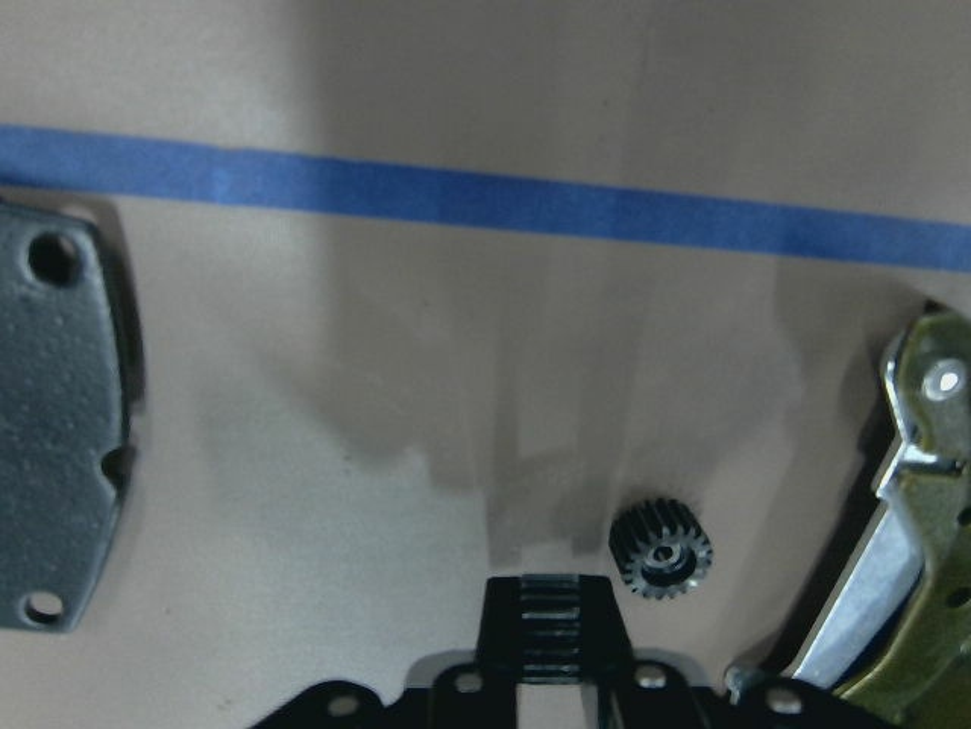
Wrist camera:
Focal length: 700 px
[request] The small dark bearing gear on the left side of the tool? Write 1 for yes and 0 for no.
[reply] 0
